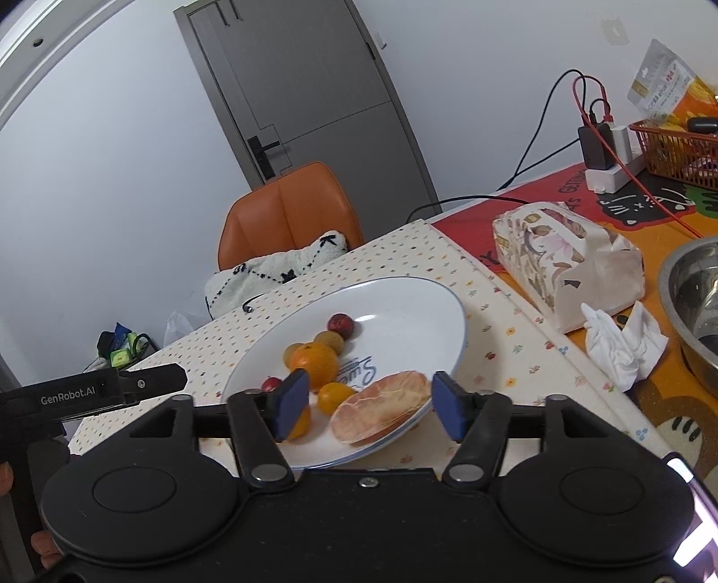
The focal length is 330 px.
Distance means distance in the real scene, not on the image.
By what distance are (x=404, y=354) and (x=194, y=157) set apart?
1713 millimetres

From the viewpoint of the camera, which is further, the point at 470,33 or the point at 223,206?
the point at 223,206

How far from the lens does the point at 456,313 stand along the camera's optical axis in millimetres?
237

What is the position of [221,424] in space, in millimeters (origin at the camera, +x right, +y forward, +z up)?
(-41, 83, -36)

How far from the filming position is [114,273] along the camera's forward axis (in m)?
1.57

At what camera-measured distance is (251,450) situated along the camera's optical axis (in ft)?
0.21

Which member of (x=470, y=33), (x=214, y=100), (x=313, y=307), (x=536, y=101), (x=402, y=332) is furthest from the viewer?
(x=214, y=100)

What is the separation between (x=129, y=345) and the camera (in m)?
1.59

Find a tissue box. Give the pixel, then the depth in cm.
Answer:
(566, 265), 19.9 cm

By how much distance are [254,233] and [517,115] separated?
88.3 cm

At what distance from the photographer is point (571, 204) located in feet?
1.32

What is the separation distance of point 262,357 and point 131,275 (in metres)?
1.83

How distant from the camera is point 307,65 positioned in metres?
1.41

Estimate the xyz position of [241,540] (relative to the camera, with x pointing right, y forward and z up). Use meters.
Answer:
(-0.019, 0.038, -0.037)

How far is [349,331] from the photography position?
318mm

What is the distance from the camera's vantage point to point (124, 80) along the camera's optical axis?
1.18m

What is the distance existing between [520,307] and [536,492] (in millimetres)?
235

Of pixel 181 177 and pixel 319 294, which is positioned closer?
pixel 319 294

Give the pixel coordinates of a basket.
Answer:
(673, 153)
